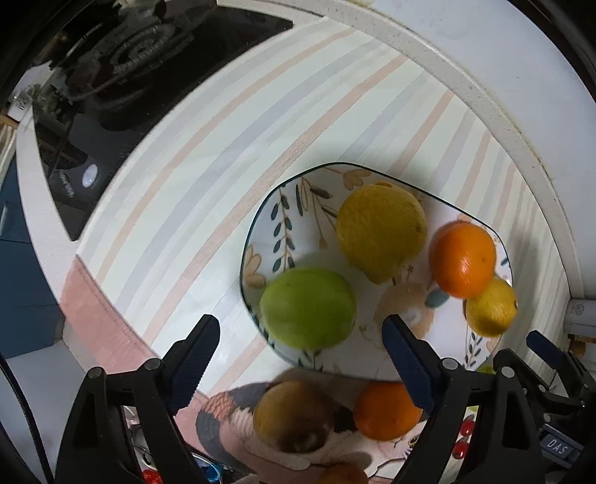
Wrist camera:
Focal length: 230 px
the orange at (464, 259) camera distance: 5.5 inches.
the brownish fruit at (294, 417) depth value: 5.0 inches.
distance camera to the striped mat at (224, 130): 7.3 inches.
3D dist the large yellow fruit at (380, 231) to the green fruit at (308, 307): 2.3 inches.
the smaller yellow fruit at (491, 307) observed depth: 5.5 inches.
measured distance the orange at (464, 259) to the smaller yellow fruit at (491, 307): 2.3 inches.
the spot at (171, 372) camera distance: 2.6 inches.
